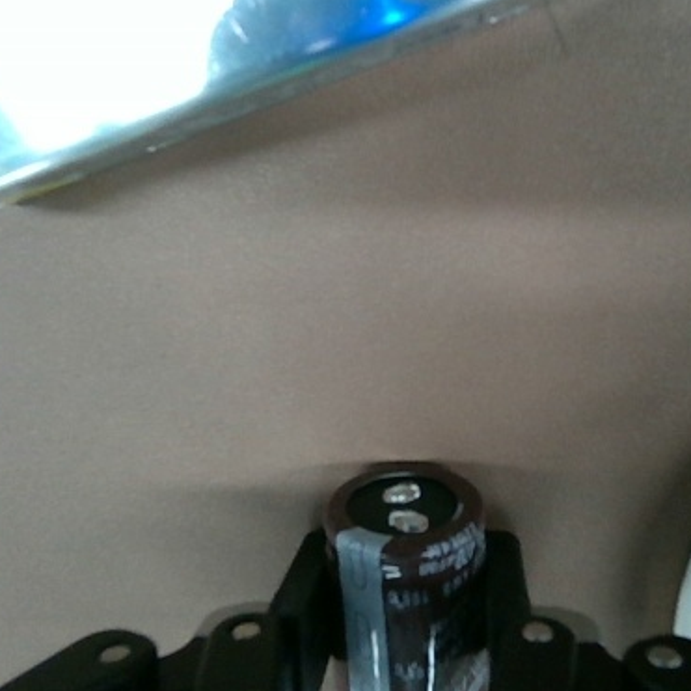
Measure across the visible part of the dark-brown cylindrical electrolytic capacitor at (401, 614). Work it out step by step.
Physical size ≈ 2.5 cm
Edge pixels: (346, 616), (480, 613)
Size in the image = sqrt((480 - 346)^2 + (616 - 613)^2) = 134 px
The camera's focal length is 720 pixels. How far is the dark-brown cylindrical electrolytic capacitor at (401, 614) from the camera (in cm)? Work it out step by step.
Depth = focal length * physical size / size in the image = 720 * 2.5 / 134 = 13.4 cm
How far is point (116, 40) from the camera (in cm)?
8.9
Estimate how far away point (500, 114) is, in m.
0.128
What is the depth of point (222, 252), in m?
0.137
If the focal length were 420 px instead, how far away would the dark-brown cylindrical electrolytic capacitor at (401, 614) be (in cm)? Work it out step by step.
Depth = focal length * physical size / size in the image = 420 * 2.5 / 134 = 7.8 cm
